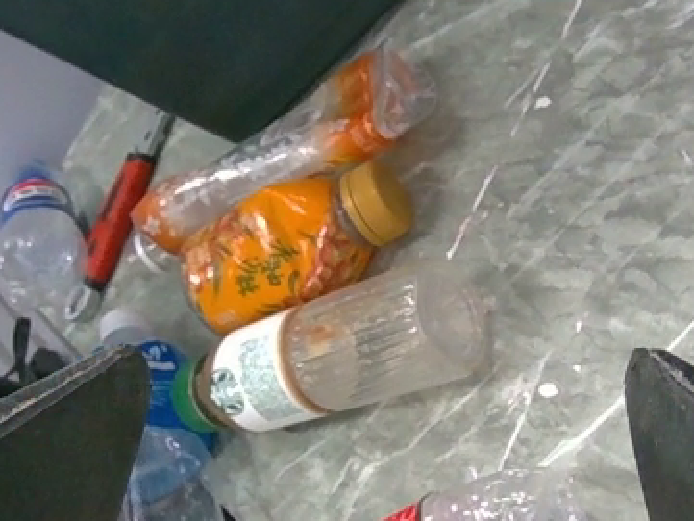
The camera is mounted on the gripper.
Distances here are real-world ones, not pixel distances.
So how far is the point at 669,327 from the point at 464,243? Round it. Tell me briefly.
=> roughly 12 cm
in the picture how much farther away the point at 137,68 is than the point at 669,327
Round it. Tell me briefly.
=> Around 18 cm, I think.
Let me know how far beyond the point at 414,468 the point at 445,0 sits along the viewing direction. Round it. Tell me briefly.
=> Around 11 cm deeper.
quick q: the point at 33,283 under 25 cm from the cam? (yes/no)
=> no
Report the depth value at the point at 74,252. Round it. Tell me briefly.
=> The depth is 61 cm.
